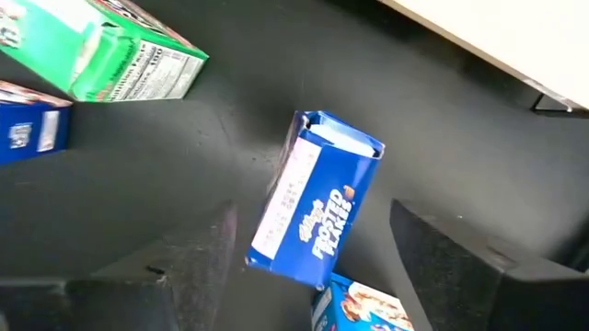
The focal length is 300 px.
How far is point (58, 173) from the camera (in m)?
0.26
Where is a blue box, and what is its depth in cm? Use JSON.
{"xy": [352, 307], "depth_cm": 23.8}
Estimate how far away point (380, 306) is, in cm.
25.2
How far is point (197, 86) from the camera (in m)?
0.24
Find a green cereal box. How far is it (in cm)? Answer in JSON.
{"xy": [97, 46], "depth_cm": 12.2}
